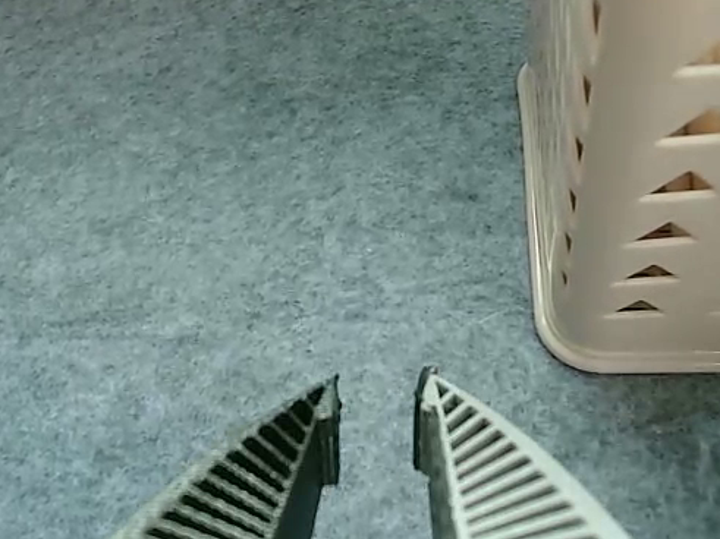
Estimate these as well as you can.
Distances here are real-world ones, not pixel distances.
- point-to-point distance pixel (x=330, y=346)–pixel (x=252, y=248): 0.05 meters
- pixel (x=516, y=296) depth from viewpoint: 0.21 meters
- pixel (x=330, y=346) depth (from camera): 0.21 meters
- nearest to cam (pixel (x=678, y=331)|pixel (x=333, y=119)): pixel (x=678, y=331)
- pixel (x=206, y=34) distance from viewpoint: 0.32 meters
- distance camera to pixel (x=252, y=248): 0.24 meters
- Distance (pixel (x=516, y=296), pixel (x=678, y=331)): 0.05 meters
